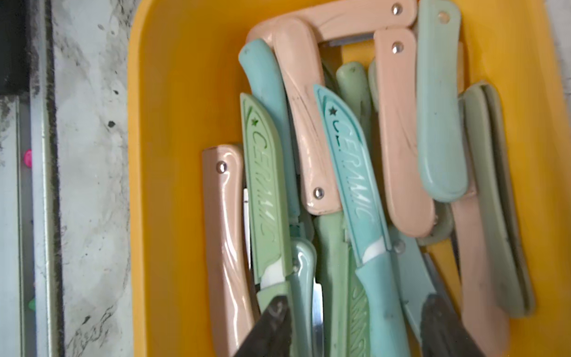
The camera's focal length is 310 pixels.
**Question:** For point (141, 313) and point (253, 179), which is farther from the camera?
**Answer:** I think point (253, 179).

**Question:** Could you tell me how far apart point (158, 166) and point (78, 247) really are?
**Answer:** About 0.115 m apart.

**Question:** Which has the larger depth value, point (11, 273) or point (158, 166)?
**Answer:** I think point (11, 273).

